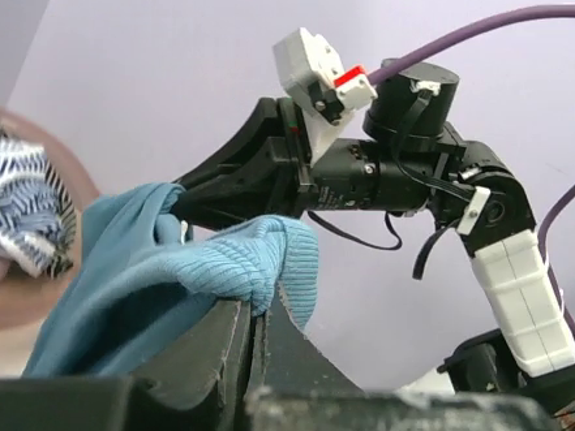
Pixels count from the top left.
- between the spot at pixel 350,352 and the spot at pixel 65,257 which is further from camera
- I think the spot at pixel 350,352.
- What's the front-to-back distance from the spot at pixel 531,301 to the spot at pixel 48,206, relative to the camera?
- Something like 0.289 meters.
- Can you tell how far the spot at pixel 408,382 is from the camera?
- Approximately 0.901 meters.
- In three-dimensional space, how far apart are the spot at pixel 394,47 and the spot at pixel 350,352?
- About 0.515 meters.
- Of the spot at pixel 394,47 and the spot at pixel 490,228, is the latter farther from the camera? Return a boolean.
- false
